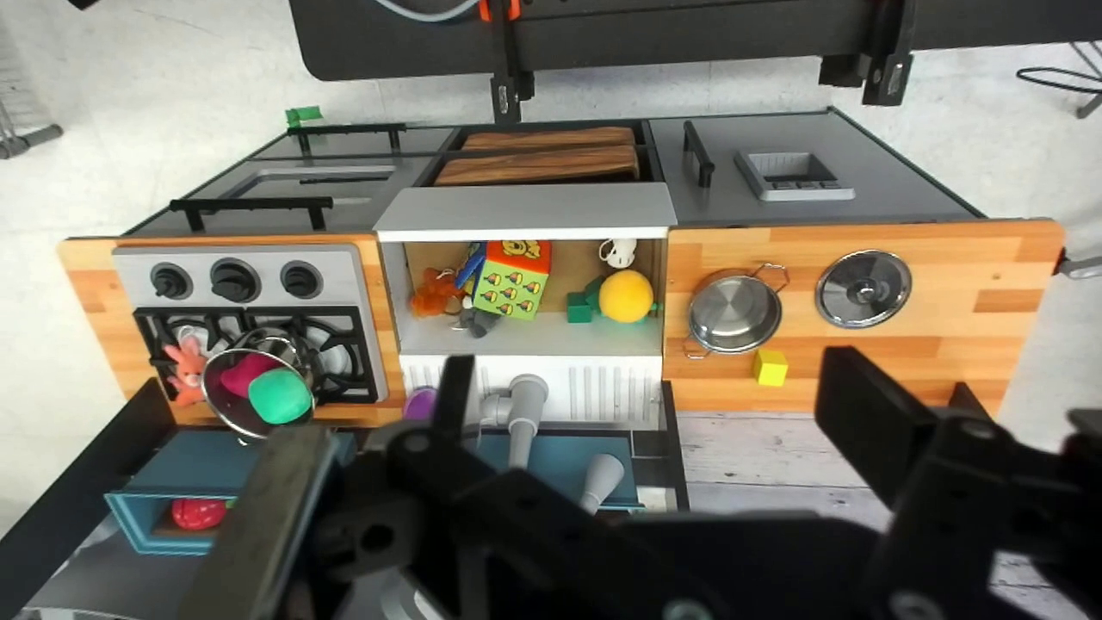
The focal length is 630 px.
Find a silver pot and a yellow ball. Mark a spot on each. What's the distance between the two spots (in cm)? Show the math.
Silver pot: pixel (736, 302), depth ≈ 73.3 cm
Yellow ball: pixel (625, 298), depth ≈ 78.7 cm
Difference across the image ≈ 12.3 cm
Depth difference = 78.7 - 73.3 = 5.4 cm
Straight-line distance = √(difference across the image² + depth difference²) = √(12.3² + 5.4²) = 13.4 cm
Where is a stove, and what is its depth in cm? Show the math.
Position in the image: (208, 294)
Edge pixels: (139, 328), (373, 324)
Apparent span = √((373 - 139)² + (328 - 324)²) = 234 px
Real span ≈ 30.9 cm
Depth = focal length × real span / apparent span = 630 × 30.9 / 234 = 83.2 cm
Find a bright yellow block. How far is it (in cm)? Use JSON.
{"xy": [770, 362], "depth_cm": 75.5}
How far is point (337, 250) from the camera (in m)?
0.735
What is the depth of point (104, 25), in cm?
123.8
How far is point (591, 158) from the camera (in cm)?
101.7
